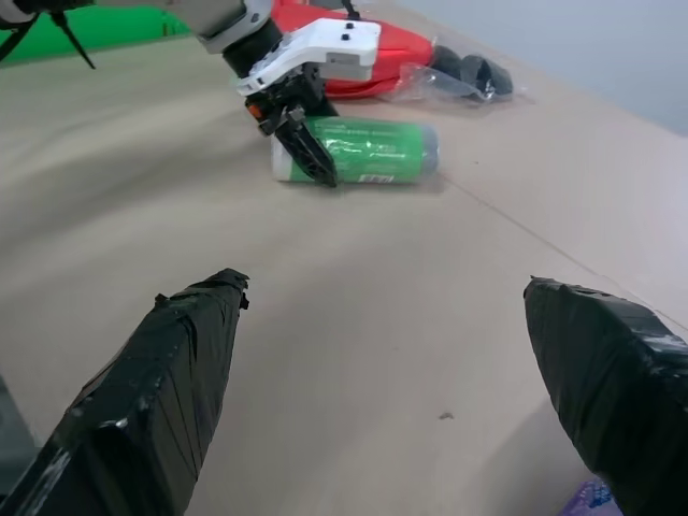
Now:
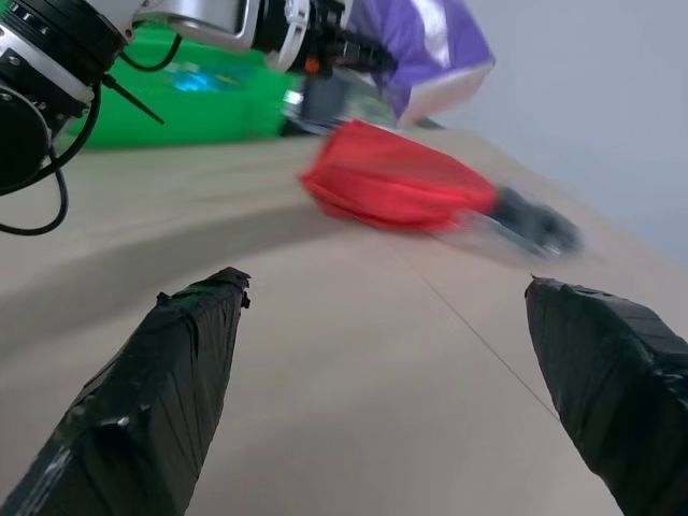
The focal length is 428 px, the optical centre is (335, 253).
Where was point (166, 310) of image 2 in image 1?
on the gripper
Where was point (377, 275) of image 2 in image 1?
hidden
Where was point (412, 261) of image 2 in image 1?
hidden
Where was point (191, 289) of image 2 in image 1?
on the gripper
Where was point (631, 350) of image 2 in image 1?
on the gripper
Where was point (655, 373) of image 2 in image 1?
on the gripper
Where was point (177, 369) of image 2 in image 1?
on the gripper
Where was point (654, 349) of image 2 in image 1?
on the gripper
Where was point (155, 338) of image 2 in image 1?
on the gripper
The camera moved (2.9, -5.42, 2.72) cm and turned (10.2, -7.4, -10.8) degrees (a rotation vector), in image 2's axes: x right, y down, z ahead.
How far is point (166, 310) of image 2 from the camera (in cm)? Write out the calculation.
Same point in image 1: it moves with the camera, so can't triangulate
Estimated depth: about 7.4 cm
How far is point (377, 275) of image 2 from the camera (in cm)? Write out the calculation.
Same point in image 1: hidden, so can't triangulate
Estimated depth: about 41.2 cm
